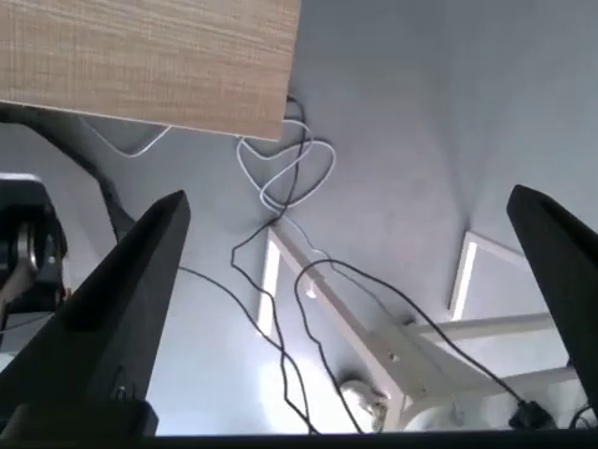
* **extra camera distance the spot at (67, 271) compared to the spot at (219, 25) (inches):** 23.1
* **distance from camera to the spot at (375, 54) (inches):** 46.2
* **depth at the spot at (203, 71) (inches):** 12.6
* **point-to-point distance the spot at (180, 341)–the spot at (219, 25) (inches):** 42.5
* **the spot at (180, 341) distance to camera (inches):** 48.2
* **camera-to-spot at (500, 115) distance (inches):** 54.7
* **the spot at (290, 347) z distance from camera (inches):** 53.3
